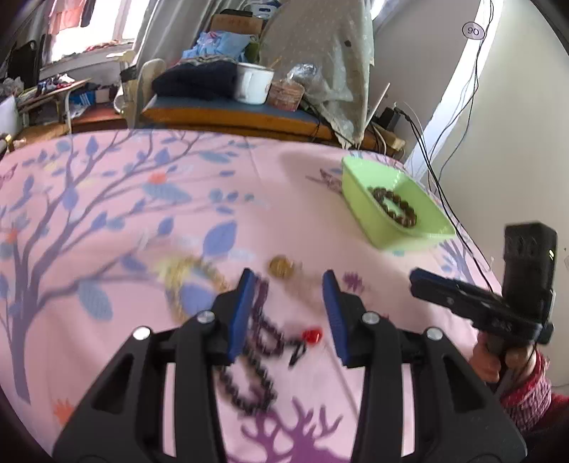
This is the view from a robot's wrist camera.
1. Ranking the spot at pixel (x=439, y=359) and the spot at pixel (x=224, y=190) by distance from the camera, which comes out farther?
the spot at pixel (x=224, y=190)
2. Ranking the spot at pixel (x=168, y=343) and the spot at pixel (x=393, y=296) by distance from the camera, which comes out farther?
the spot at pixel (x=393, y=296)
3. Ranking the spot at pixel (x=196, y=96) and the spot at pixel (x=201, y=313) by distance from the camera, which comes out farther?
the spot at pixel (x=196, y=96)
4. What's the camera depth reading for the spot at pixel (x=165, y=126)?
13.3 in
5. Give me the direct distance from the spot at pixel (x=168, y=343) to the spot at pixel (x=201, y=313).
0.7 in
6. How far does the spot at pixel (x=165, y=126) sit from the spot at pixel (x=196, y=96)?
3.8 in
